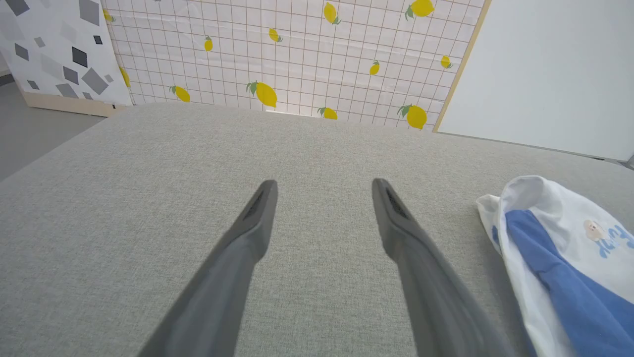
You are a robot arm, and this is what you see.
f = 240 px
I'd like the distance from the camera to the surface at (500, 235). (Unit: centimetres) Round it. 22
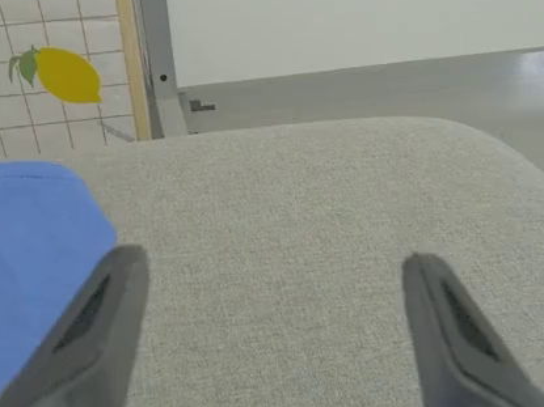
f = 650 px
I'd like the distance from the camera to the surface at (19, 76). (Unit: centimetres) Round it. 88
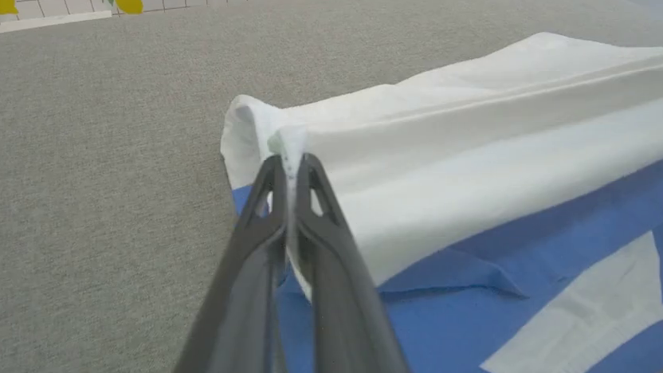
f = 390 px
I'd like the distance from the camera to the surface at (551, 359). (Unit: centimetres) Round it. 22
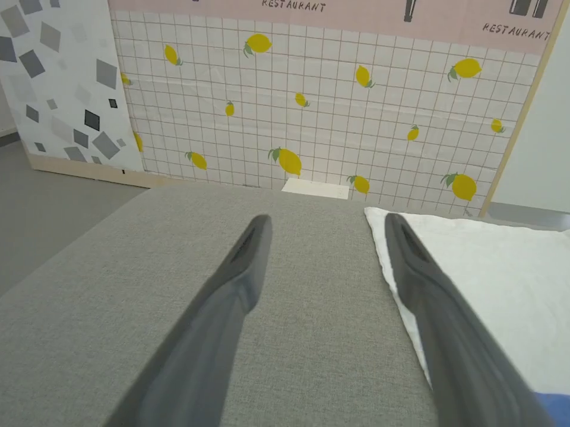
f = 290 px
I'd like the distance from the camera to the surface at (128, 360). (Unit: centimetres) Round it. 27
